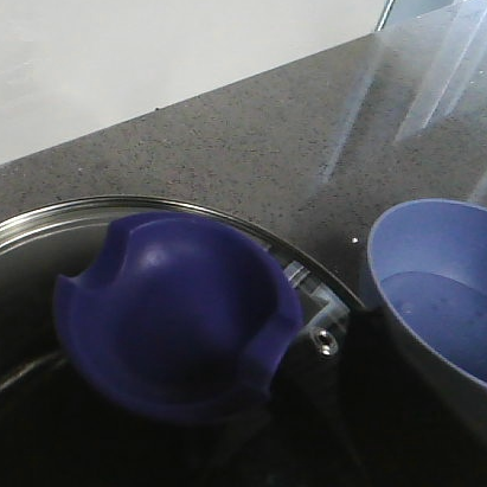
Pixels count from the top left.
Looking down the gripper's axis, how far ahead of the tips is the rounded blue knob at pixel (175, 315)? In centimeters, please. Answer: 2.7
